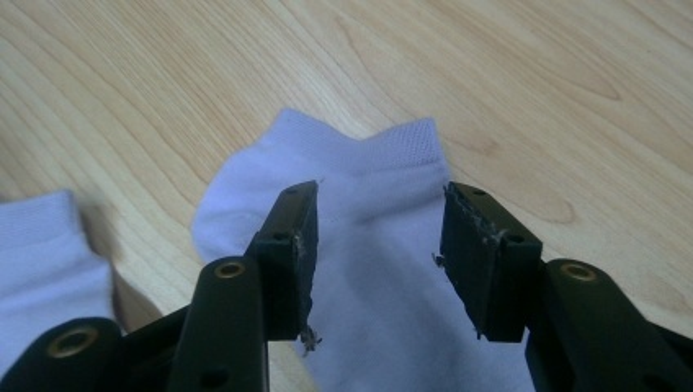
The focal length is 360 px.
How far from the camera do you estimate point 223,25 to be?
0.17m

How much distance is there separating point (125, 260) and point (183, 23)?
0.11 meters

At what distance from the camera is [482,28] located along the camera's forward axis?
0.17m

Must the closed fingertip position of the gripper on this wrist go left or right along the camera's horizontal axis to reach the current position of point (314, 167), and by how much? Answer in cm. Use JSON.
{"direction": "left", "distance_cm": 2.1}

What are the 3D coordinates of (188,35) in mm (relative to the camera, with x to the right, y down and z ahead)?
(-75, -77, 168)

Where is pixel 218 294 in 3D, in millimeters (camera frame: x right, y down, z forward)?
(-22, 17, 62)

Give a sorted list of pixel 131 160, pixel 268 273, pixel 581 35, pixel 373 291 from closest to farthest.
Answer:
pixel 268 273
pixel 373 291
pixel 131 160
pixel 581 35

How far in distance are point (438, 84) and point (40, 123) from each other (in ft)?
0.58

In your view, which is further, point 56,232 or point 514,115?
point 514,115

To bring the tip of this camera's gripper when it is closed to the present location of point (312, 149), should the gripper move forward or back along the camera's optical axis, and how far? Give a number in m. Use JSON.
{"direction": "forward", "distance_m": 0.030}

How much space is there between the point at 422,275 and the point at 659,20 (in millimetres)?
182

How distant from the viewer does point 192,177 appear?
0.481 ft

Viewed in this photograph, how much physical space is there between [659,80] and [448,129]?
106mm

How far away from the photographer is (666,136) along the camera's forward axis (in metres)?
0.16

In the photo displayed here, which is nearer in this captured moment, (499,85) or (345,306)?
(345,306)

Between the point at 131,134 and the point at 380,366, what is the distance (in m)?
0.14

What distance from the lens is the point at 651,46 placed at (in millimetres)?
171

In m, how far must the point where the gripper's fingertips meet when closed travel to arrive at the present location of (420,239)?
0.03

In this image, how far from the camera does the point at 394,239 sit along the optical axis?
5.08 inches

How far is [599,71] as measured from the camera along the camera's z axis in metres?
0.17

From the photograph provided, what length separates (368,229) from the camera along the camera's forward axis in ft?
0.43

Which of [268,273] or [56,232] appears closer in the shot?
[268,273]

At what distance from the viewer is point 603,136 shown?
156mm

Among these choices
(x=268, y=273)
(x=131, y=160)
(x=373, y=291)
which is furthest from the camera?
(x=131, y=160)

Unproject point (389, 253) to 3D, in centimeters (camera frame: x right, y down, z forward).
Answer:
(1.6, 2.1, 12.7)

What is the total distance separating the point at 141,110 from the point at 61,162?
0.126ft

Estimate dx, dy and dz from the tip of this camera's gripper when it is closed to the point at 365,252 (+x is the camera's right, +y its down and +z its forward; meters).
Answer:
(-0.002, 0.014, 0.015)
